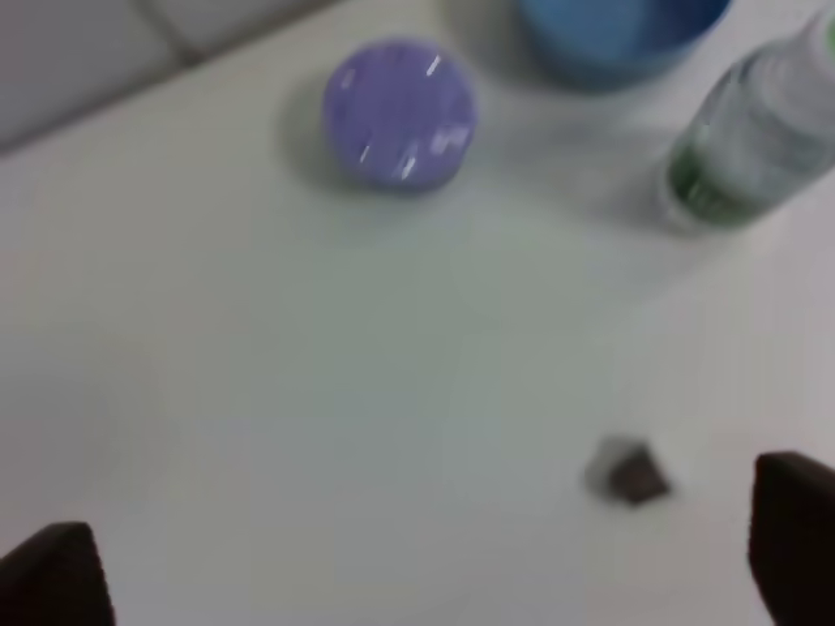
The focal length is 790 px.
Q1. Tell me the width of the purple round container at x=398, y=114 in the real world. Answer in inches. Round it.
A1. 3 inches

